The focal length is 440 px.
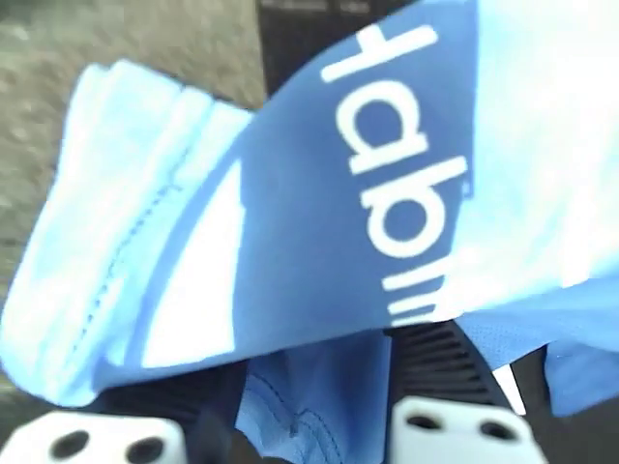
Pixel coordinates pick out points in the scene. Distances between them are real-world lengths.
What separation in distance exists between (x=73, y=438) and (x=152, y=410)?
0.013 metres

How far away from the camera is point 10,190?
0.334ft

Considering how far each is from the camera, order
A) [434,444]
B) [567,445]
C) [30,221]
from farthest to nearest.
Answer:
[567,445] > [30,221] > [434,444]

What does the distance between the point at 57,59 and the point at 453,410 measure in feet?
0.341

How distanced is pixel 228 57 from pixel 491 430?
0.290ft

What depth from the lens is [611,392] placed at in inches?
6.59

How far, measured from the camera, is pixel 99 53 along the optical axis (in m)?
0.091

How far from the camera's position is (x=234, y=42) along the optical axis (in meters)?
0.091

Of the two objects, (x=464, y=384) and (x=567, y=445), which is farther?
(x=567, y=445)

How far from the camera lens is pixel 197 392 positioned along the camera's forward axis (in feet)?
0.284

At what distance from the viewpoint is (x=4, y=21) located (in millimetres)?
85

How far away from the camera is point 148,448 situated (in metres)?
0.073

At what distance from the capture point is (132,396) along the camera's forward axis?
83mm

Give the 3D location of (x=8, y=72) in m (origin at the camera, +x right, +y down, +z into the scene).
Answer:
(-0.062, -0.032, 0.090)

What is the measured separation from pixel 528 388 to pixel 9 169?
0.581 feet

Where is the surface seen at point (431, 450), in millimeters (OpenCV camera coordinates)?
(20, 36, 71)

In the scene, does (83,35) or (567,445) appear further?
(567,445)
